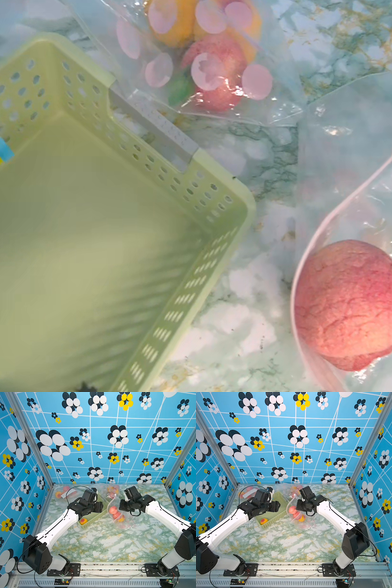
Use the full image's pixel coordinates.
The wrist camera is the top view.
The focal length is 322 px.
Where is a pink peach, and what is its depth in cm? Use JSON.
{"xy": [352, 303], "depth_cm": 23.3}
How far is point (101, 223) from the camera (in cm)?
30.4
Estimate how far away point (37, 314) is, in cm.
27.1
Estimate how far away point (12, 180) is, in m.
0.294
